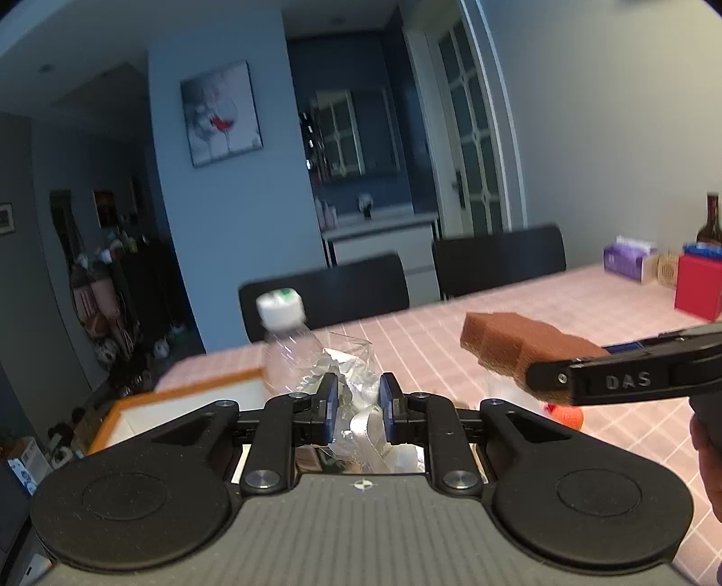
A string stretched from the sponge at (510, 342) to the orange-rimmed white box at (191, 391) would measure 0.36 metres.
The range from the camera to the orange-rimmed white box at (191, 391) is 0.37 metres.
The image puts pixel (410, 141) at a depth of 2.26 metres.
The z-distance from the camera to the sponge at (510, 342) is 0.24 metres.
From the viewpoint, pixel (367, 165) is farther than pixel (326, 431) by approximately 2.37 metres.
